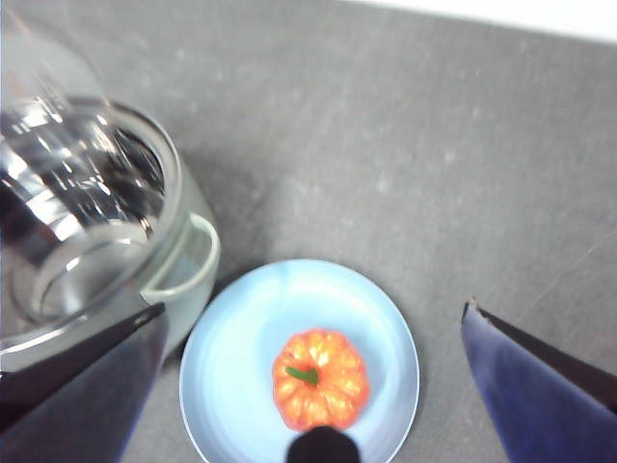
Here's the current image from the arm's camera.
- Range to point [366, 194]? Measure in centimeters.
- ~48.8cm
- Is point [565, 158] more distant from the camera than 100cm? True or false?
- false
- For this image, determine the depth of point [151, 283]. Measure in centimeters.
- ~30.6cm
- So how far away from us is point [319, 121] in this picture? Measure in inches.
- ~21.8in
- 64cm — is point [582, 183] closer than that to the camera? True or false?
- true
